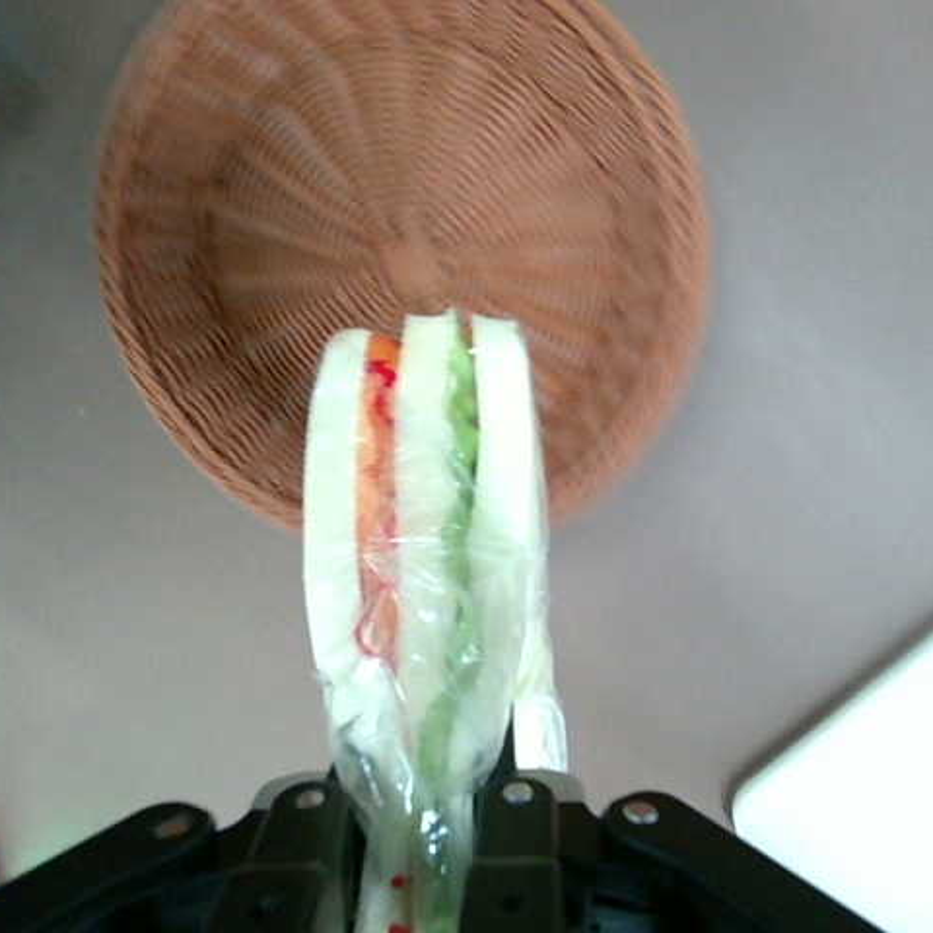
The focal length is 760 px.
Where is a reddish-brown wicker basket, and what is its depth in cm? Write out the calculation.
Location: (325, 166)
Edges: (102, 263), (706, 263)
Size in the image = 706 - 102 = 604 px
True size ≈ 29.1 cm
Depth = focal length · true size / size in the image = 760 · 29.1 / 604 = 36.6 cm
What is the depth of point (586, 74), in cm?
34.8
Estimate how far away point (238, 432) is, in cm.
40.1
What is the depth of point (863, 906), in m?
0.525
